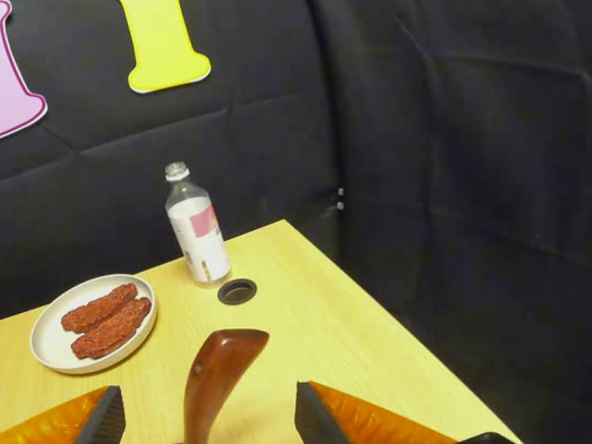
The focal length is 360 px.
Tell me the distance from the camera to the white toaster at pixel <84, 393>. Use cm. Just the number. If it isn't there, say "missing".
missing
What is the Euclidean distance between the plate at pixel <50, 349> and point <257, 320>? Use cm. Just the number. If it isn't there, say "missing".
30.4
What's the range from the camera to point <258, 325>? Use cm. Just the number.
41.4
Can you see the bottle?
yes
